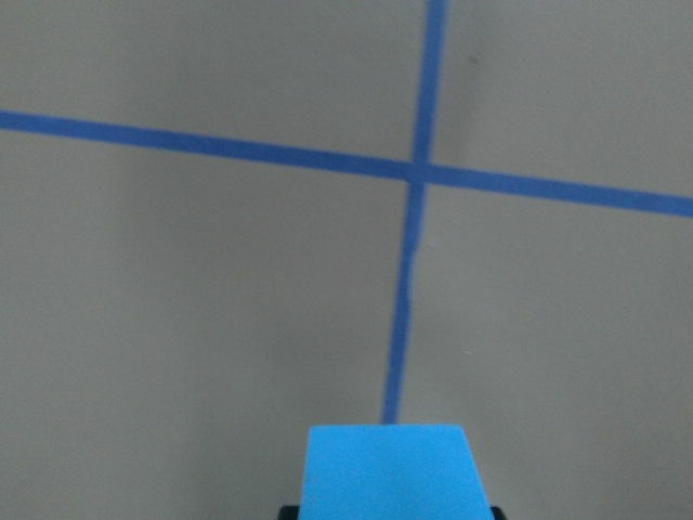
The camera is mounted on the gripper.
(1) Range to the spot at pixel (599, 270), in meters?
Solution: 0.258 m
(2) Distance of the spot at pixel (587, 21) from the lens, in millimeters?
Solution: 229 mm
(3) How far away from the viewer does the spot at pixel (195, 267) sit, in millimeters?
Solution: 271 mm
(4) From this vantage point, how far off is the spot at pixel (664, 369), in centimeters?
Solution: 27.0 cm
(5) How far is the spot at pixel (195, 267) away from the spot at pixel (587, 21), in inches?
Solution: 9.0 in
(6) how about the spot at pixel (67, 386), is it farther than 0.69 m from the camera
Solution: no
